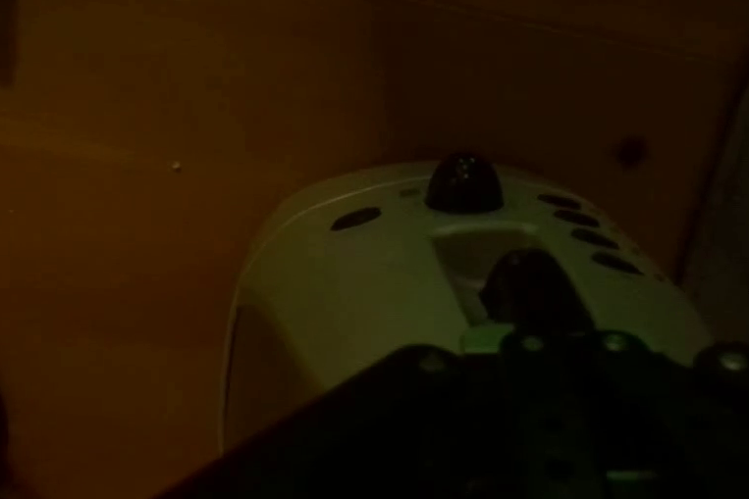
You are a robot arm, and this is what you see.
Width across the dark round knob, please.
(A) 0.9 inches
(B) 0.2 inches
(C) 1.9 inches
(D) 0.5 inches
A
